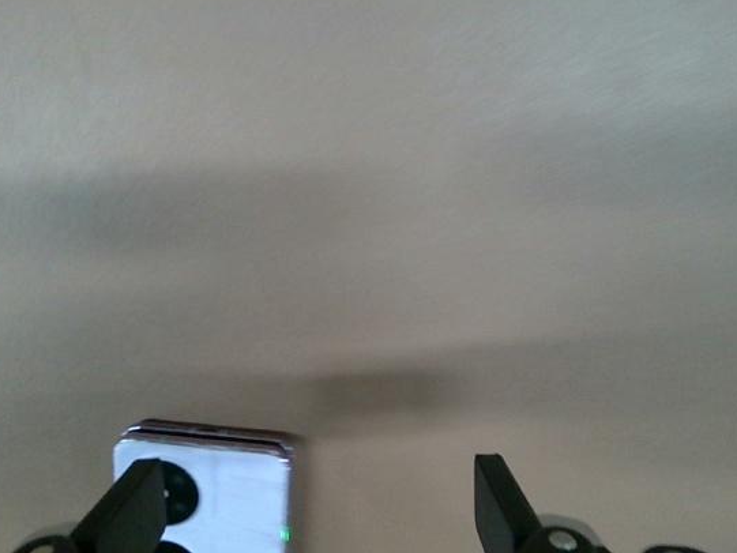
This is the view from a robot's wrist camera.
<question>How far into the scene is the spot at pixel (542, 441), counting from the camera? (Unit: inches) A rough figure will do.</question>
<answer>Approximately 9 inches</answer>
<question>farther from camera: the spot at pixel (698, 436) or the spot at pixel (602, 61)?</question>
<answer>The spot at pixel (698, 436)</answer>
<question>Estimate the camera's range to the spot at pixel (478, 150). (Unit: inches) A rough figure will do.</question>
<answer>Approximately 8 inches</answer>
